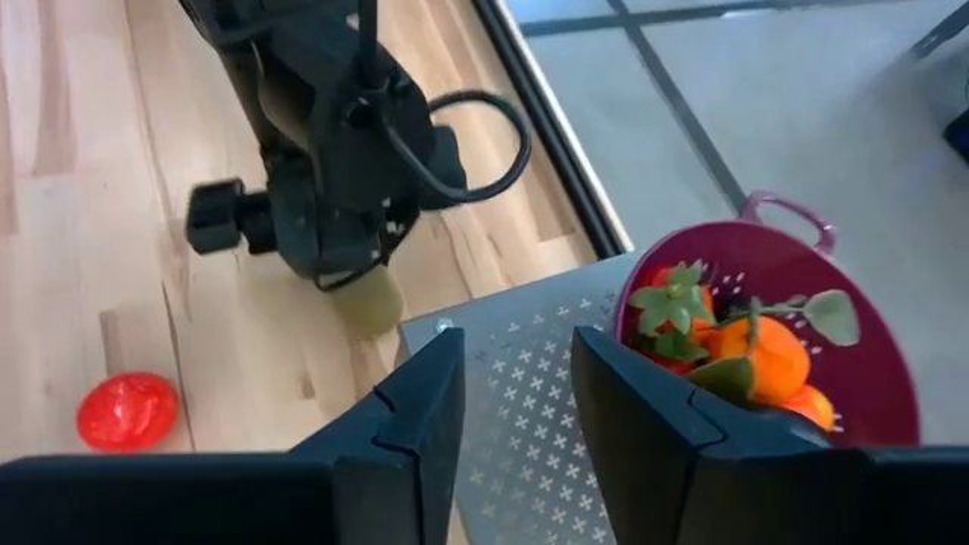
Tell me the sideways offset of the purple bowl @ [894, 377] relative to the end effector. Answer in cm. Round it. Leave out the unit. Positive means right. 19
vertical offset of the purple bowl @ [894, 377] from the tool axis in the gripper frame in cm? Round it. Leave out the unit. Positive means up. -8
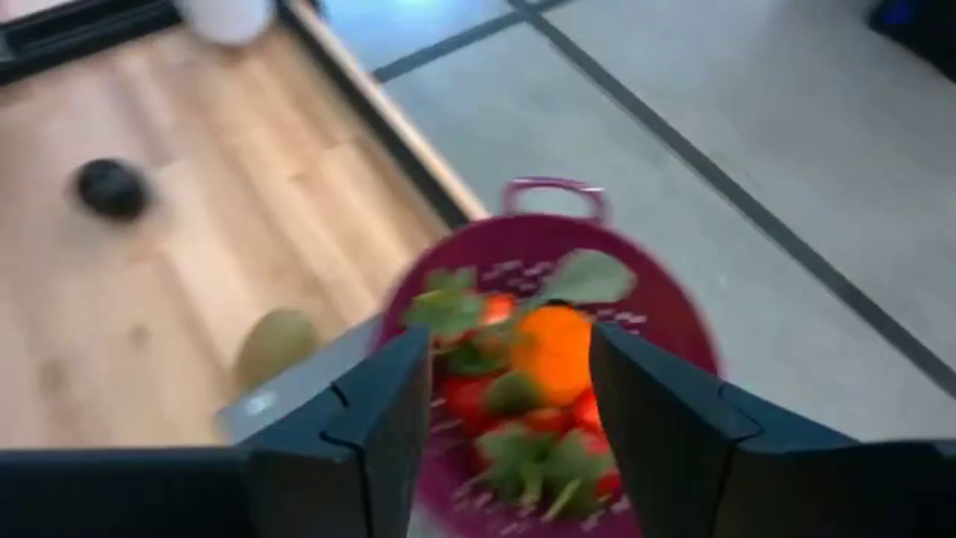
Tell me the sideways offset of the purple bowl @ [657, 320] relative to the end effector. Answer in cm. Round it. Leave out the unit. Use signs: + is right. 8
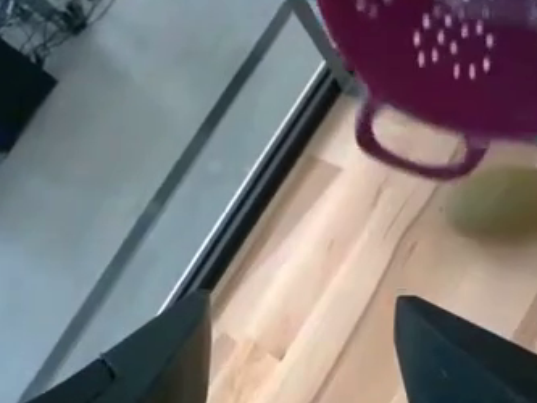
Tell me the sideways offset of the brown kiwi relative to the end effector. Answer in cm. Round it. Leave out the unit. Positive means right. 14
